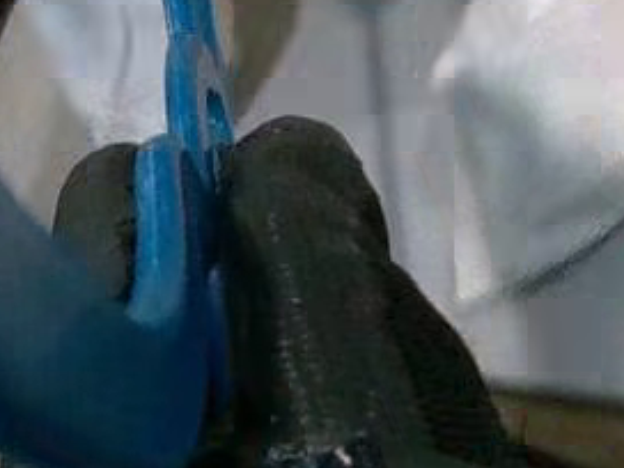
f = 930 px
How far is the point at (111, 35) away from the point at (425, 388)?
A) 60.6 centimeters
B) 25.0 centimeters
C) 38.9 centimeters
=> B) 25.0 centimeters
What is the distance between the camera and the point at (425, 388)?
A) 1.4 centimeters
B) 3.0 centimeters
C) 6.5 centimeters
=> C) 6.5 centimeters
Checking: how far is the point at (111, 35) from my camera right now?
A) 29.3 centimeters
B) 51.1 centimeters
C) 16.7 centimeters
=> A) 29.3 centimeters
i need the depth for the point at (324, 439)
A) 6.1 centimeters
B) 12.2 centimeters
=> A) 6.1 centimeters
